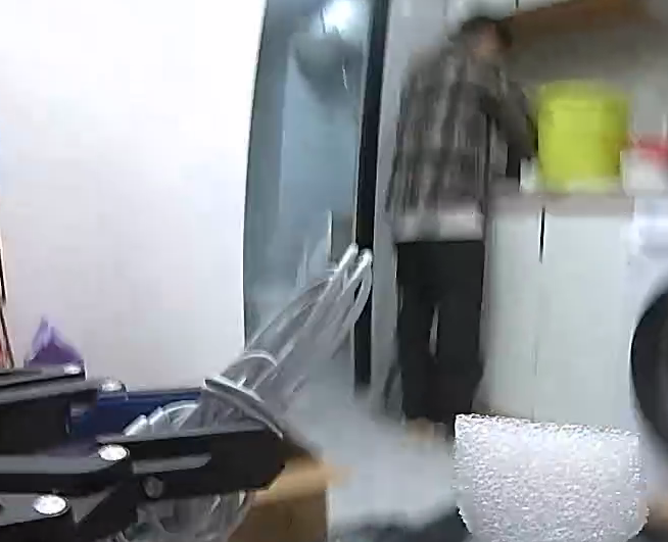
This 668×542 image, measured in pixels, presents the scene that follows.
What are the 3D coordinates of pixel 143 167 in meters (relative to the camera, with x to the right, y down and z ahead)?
(-0.497, -0.278, 1.550)

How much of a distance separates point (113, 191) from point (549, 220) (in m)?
1.270

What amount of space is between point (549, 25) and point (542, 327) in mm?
1272

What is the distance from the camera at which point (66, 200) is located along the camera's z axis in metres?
1.477

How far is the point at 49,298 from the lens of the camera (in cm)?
146.6

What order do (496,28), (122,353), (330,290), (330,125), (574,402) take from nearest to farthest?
(330,290) → (122,353) → (574,402) → (496,28) → (330,125)

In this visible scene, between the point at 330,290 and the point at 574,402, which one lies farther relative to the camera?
the point at 574,402

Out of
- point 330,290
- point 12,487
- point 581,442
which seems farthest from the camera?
point 330,290

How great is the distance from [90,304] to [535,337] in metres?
1.345

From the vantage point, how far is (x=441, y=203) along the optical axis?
200.2cm

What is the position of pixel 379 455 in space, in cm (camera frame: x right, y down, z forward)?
(14.2, 60.5, 200.7)

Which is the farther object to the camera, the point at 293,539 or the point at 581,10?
the point at 581,10

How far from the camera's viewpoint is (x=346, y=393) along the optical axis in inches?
103.90

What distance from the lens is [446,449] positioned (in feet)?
6.635

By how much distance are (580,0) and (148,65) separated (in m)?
1.445

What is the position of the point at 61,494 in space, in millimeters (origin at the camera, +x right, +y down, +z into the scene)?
(-68, 46, 134)

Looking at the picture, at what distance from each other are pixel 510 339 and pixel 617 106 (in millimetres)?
852

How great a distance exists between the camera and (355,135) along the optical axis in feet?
8.760

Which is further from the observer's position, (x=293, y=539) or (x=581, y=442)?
(x=293, y=539)

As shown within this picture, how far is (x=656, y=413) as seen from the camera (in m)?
1.354

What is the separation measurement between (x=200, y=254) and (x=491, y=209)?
3.379 feet

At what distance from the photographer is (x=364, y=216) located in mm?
2542

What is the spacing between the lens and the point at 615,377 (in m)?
1.627
